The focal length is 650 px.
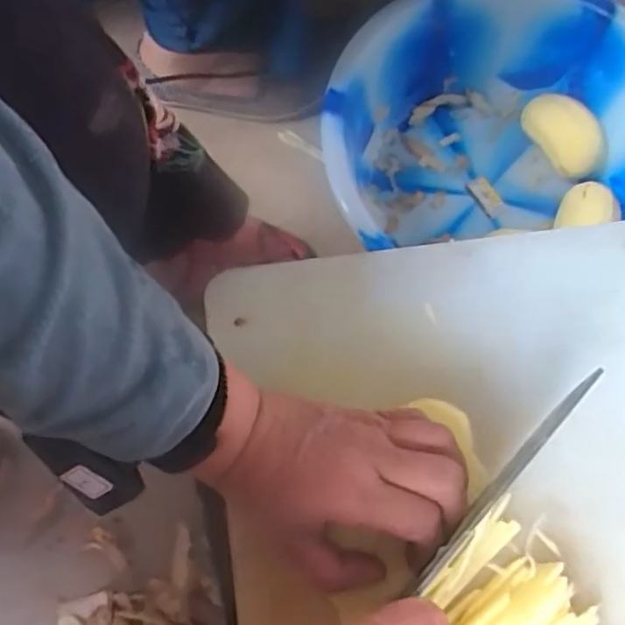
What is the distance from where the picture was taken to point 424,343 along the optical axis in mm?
401

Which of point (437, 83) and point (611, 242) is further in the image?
point (437, 83)

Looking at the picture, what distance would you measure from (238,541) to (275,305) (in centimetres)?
14.0

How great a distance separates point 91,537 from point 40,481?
7.4 cm

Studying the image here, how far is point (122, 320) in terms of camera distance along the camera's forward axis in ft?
0.854

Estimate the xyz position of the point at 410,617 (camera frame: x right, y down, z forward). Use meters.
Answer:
(0.040, 0.125, 0.267)

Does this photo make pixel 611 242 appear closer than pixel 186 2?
Yes

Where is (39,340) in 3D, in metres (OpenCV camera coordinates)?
(-0.096, 0.010, 0.230)

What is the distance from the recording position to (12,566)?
59.7 cm

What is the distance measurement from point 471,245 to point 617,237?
0.315 feet

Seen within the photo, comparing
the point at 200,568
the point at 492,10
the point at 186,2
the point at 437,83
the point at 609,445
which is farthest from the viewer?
the point at 437,83

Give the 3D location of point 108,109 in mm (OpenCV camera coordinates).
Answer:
(-90, -90, 289)

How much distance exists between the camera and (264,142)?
28.82 inches

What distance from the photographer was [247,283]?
408mm

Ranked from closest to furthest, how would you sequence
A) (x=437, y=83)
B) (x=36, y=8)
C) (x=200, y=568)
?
1. (x=36, y=8)
2. (x=200, y=568)
3. (x=437, y=83)

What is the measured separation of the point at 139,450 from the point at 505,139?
0.620 m

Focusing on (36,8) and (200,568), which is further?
(200,568)

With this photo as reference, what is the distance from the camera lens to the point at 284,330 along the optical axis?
40.3 cm

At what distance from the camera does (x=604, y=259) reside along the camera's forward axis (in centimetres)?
41.6

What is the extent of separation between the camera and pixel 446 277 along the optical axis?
41.0 centimetres

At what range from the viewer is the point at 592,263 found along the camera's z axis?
415mm

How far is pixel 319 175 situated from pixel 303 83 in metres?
0.100

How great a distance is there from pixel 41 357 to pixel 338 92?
0.454 meters
